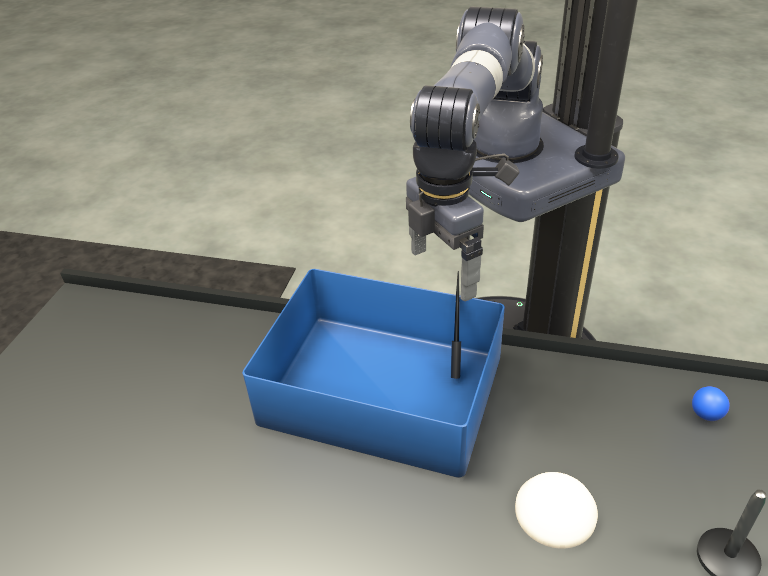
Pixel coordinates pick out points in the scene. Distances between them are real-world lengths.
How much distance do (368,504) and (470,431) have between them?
0.582 ft

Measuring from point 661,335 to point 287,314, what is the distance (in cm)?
170.5

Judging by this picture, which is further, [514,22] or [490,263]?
[490,263]

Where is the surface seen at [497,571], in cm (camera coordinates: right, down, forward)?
(14.7, 36.7, 92.2)

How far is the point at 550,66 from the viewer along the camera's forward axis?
13.655 ft

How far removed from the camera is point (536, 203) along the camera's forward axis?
4.723 feet

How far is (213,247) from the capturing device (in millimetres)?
2953

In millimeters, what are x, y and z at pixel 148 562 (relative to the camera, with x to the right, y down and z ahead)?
(-315, 368, 953)

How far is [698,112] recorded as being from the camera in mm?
3655

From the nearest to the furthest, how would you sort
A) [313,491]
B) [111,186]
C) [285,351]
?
[313,491], [285,351], [111,186]

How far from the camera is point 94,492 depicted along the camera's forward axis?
40.97 inches

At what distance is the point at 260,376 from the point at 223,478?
0.160m

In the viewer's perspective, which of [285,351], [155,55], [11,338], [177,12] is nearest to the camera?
[285,351]

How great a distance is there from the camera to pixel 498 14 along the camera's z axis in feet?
3.470

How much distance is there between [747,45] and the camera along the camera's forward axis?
4.265 m

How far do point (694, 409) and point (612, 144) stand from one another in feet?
2.439

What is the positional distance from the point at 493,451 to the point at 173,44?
4351 mm

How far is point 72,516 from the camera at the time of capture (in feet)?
3.319

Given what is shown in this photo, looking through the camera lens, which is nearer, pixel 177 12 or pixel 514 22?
pixel 514 22

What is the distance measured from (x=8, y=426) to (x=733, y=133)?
11.241 feet

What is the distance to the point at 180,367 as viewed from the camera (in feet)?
4.023

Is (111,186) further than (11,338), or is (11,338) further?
(111,186)

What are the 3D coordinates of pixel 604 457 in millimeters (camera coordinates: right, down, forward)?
(325, 250, 1048)
